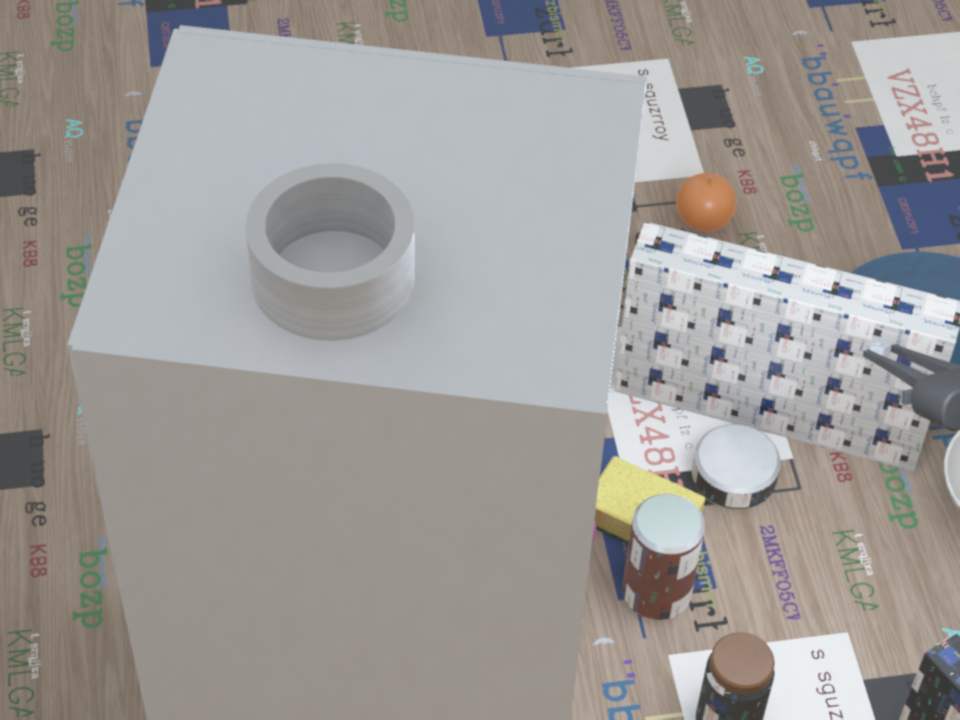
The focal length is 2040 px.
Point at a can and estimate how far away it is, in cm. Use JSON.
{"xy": [736, 466], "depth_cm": 199.6}
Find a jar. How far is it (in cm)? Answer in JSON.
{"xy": [737, 679], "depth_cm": 175.8}
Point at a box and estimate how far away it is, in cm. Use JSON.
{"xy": [776, 343], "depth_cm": 195.9}
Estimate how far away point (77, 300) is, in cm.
215.5
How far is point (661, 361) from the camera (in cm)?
203.4
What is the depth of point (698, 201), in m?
2.194
